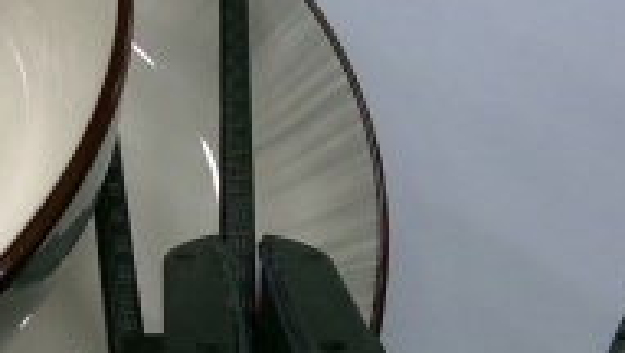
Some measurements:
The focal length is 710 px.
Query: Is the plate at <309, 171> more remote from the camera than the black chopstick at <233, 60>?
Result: yes
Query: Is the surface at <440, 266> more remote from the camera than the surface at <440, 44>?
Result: no
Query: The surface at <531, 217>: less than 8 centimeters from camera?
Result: no
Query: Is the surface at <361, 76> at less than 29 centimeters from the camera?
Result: yes
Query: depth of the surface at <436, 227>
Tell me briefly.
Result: The camera sees the surface at <436, 227> at a depth of 16.5 centimeters.
